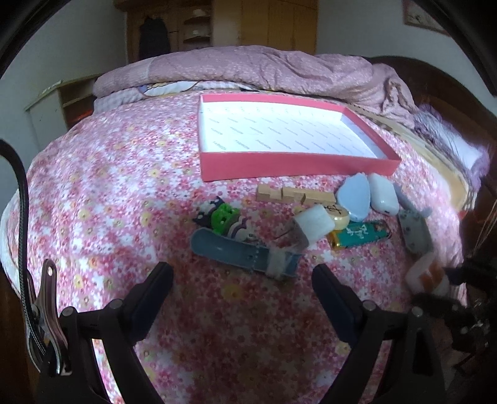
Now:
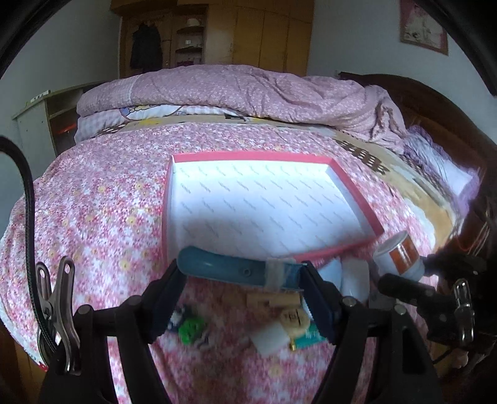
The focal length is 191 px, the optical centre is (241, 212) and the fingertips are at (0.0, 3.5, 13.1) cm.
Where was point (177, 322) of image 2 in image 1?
[210, 210]
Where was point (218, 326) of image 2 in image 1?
[254, 219]
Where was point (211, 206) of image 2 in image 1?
[240, 130]
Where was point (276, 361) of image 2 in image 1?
[320, 261]
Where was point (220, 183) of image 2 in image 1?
[246, 118]
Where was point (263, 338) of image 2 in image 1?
[307, 218]
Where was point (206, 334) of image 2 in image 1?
[243, 219]
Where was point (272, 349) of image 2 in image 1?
[320, 235]
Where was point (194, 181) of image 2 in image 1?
[221, 116]
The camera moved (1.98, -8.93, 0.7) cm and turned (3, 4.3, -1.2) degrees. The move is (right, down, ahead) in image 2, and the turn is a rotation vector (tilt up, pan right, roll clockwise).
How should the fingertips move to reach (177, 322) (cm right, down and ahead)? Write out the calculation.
In image 1: (210, 210)
Lens distortion: too large to triangulate
Depth by eye ≈ 13.9 cm
Right of the camera ≈ -5.5 cm
Down from the camera ≈ 9.6 cm
From the fingertips = (right, down, depth) - fingertips = (-5.5, 9.6, 13.9) - (0.0, 3.5, 13.1) = (-5.5, 6.1, 0.8) cm
Between the fingers? no
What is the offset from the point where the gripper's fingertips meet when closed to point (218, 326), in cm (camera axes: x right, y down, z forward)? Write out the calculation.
In image 1: (254, 219)
Lens distortion: too large to triangulate
Depth by eye ≈ 15.1 cm
Right of the camera ≈ -2.1 cm
Down from the camera ≈ 10.4 cm
From the fingertips = (right, down, depth) - fingertips = (-2.1, 10.4, 15.1) - (0.0, 3.5, 13.1) = (-2.1, 6.9, 2.0) cm
Between the fingers? no
